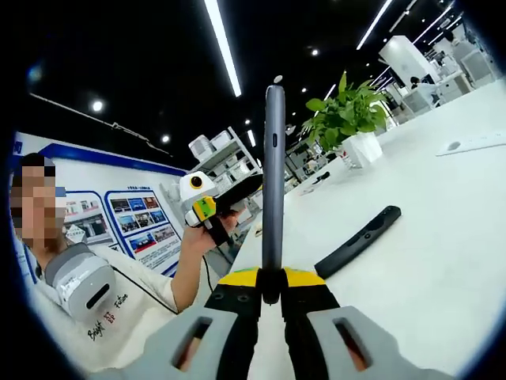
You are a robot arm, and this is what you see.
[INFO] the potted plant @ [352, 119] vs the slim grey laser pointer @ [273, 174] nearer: slim grey laser pointer
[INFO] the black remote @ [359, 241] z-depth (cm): 20
